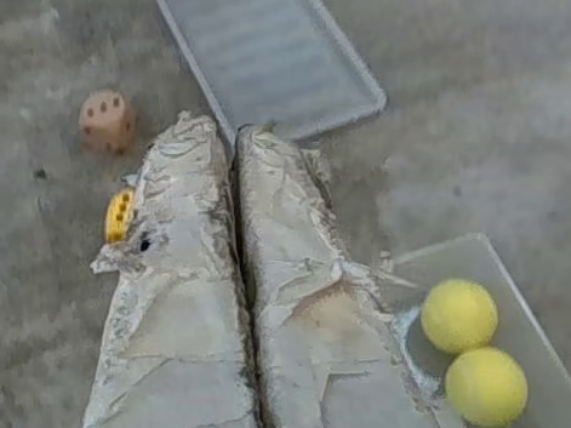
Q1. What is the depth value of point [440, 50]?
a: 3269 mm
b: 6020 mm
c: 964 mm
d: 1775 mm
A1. c

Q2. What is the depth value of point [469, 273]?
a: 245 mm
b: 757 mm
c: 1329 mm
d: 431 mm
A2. b

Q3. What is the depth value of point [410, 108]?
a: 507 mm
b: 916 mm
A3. b

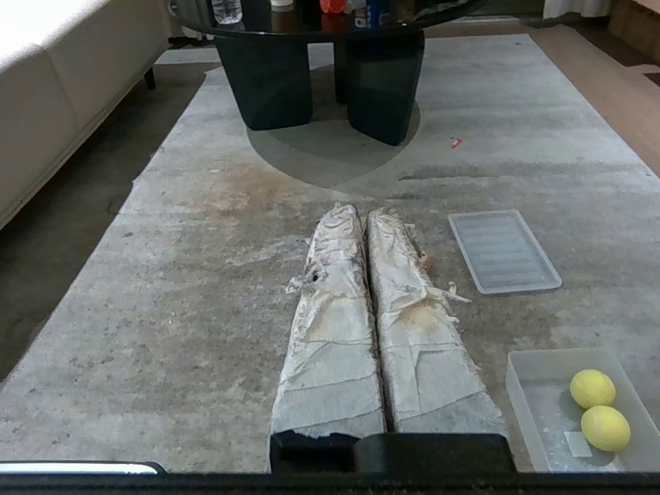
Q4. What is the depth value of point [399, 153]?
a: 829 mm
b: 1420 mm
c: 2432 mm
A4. b

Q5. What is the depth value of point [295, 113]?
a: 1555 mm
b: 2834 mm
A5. a

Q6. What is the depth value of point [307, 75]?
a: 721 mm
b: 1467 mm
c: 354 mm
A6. b

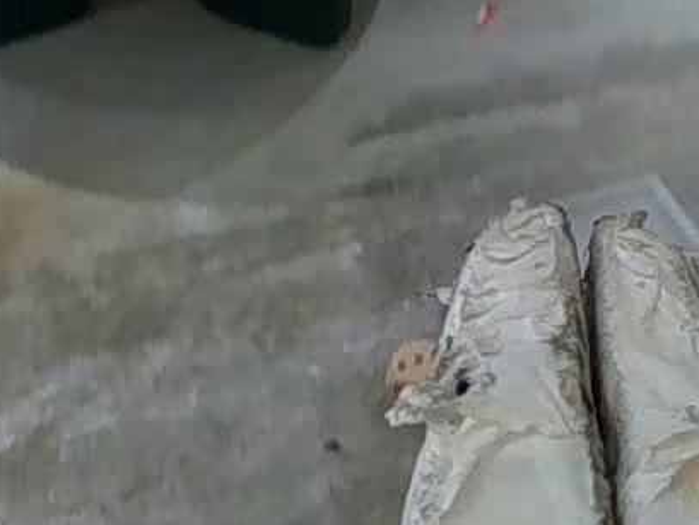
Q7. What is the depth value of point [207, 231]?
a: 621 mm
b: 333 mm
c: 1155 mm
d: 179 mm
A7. c

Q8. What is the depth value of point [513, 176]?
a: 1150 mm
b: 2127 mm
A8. a

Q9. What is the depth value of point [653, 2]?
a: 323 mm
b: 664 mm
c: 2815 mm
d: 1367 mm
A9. d

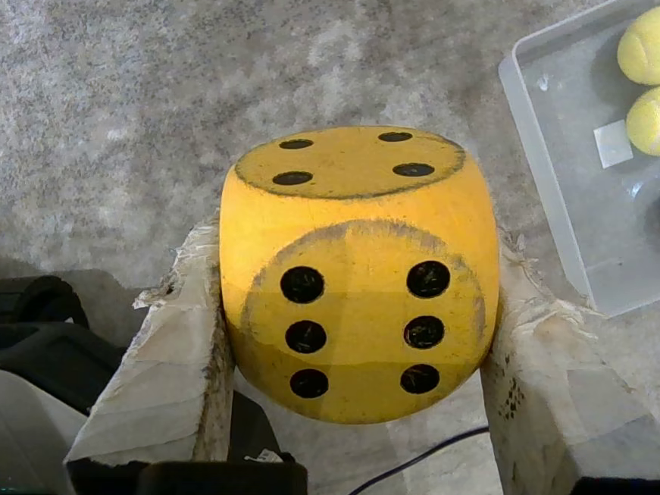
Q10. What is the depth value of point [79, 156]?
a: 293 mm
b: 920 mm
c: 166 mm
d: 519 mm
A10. d

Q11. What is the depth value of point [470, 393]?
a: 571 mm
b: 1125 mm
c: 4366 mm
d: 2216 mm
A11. a

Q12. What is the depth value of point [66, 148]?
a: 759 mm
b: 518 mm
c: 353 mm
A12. b

